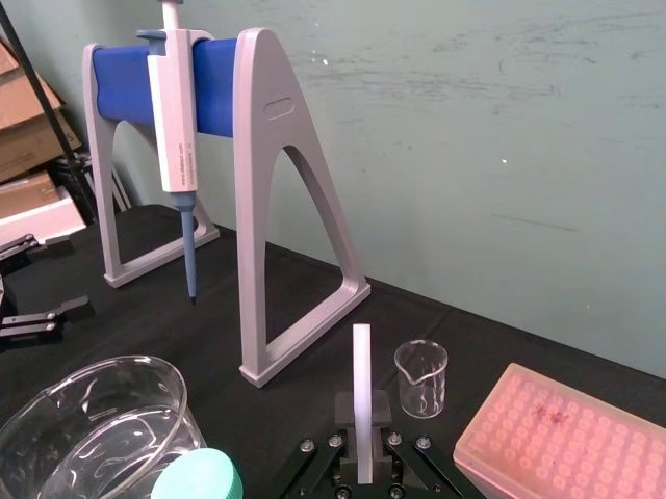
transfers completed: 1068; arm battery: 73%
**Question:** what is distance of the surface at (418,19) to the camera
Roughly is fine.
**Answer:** about 557 mm

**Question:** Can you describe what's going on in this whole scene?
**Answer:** A lab-style setup sits on a black-covered table against a scuffed, pale green wall. A pipette hangs from a grey and blue stand, with a small glass beaker, a larger glass dish, a teal lid and a pink box of tips in front of it. Cardboard boxes are stacked in the background on the left.

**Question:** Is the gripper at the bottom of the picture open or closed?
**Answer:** It looks closed.

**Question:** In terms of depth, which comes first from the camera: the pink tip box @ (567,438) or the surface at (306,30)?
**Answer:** the pink tip box @ (567,438)

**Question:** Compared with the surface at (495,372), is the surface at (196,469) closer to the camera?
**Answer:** yes

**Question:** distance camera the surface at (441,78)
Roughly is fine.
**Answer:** about 577 mm

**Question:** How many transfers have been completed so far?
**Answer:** 1068 transfers have been completed.

